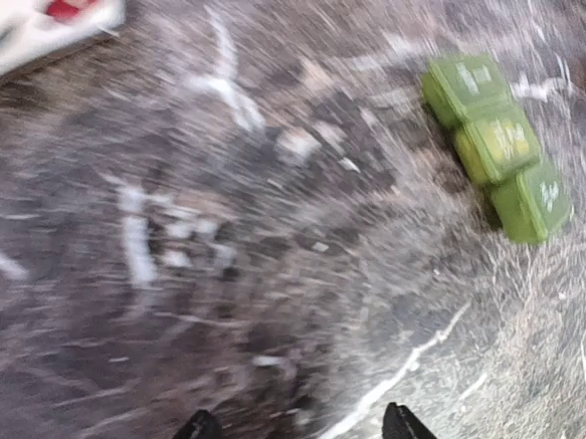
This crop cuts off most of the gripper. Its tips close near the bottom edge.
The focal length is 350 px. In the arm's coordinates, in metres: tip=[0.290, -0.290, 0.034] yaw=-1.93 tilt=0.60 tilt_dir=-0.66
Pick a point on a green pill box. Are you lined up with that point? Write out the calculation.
Green pill box: pixel (462, 85)
Spot straight below the gripper: (288, 400)
Error right in the image ≈ 0.071 m
Error up in the image ≈ 0.122 m
Image right, in the arm's axes = (cos(yaw), sin(yaw)) = (cos(-1.93), sin(-1.93)) = (-0.352, -0.936)
Image up, in the arm's axes = (-sin(yaw), cos(yaw)) = (0.936, -0.352)
Move = error right × image right + error up × image up = 0.071 × (-0.352, -0.936) + 0.122 × (0.936, -0.352) = (0.089, -0.109) m
Target = tip + move = (0.290, -0.290) + (0.089, -0.109) = (0.379, -0.399) m
Distance to move = √(0.089² + (-0.109)²) = 0.141 m
Lined up (within 0.02 m)? 0.141 ≥ 0.02, so no
